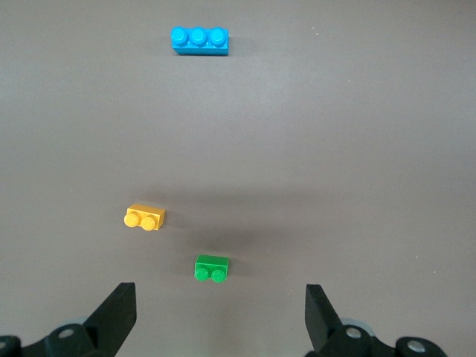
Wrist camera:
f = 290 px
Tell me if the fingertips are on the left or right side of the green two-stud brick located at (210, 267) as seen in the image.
right

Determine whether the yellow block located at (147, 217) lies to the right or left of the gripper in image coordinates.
left

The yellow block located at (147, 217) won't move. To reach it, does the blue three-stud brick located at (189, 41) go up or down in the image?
down

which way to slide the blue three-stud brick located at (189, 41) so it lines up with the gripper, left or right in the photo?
right

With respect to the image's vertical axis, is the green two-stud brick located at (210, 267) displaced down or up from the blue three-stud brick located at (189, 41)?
down

